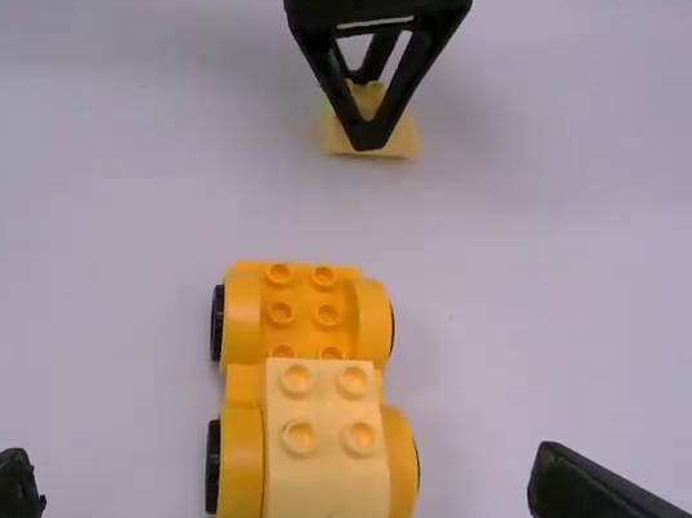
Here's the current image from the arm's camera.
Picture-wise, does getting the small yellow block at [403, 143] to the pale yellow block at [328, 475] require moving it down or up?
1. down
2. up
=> 1. down
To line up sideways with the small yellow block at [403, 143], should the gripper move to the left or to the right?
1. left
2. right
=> 2. right
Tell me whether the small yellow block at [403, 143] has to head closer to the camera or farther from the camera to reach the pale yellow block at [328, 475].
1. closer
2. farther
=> 1. closer
